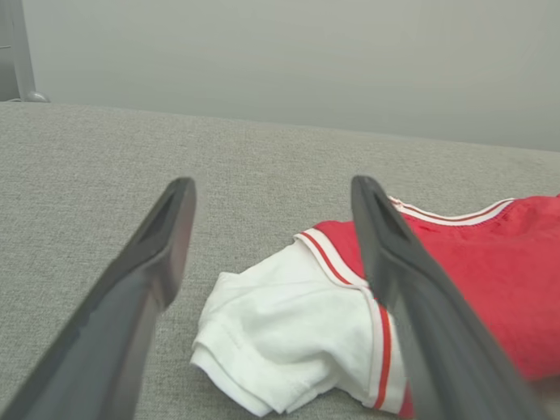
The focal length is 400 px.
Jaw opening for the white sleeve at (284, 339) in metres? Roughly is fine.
approx. 0.08 meters
